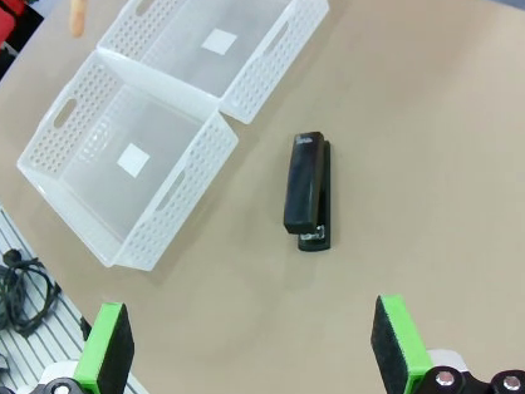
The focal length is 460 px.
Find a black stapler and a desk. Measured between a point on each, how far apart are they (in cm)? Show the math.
Black stapler: at (307, 190), depth: about 42.1 cm
Desk: at (496, 185), depth: about 38.8 cm
Offset in the image plane: about 18.1 cm
Depth offset = 42.1 - 38.8 = 3.3 cm
Straight-line distance = sqrt(offset in the image plane^2 + depth offset^2) = sqrt(18.1^2 + 3.3^2) = 18.4 cm
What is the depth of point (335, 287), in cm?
42.5
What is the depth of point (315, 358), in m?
0.41
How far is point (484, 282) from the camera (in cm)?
36.1
